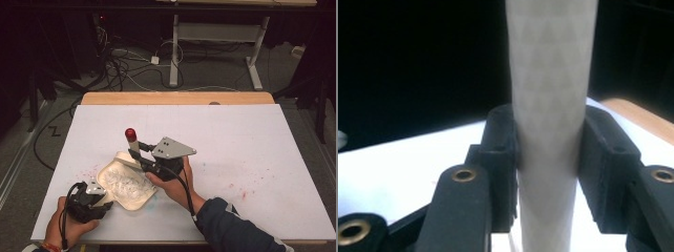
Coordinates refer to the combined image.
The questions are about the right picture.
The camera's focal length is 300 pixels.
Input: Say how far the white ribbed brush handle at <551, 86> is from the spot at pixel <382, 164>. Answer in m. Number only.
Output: 0.301
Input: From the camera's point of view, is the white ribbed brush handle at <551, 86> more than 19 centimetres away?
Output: no
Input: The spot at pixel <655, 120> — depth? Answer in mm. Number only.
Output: 493
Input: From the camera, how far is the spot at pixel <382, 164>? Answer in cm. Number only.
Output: 33.5
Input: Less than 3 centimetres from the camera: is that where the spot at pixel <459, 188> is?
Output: no
